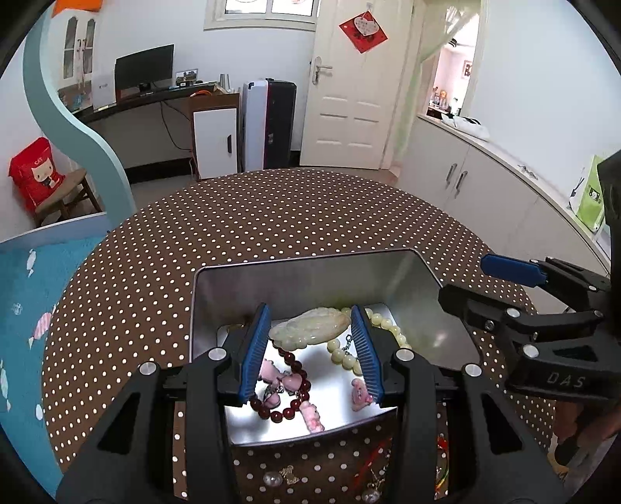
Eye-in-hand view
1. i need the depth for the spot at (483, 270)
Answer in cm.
I'd say 15.7 cm.
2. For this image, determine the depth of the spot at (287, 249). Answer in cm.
It's about 24.3 cm away.
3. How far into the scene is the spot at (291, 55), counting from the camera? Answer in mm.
1454 mm.
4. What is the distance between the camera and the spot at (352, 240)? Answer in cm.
It's 26.7 cm away.
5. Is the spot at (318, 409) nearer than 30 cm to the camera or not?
yes
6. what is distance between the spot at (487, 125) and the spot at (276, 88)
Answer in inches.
Best guess: 53.7 in.
